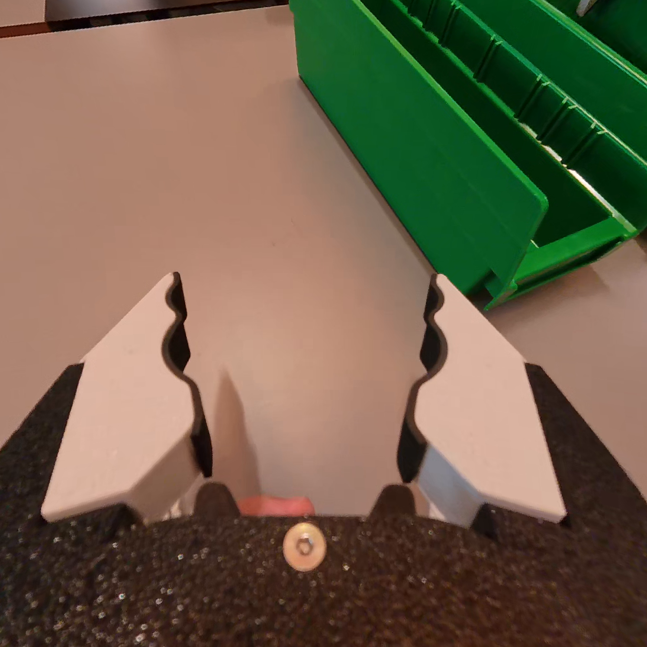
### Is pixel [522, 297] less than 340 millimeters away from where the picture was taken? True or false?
True.

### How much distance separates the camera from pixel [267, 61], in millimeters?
327 millimeters.

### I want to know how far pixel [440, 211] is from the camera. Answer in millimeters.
206 millimeters.

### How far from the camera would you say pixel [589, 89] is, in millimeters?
196 millimeters.

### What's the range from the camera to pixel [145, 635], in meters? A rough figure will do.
0.04 meters.

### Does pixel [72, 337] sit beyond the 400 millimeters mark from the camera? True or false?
False.

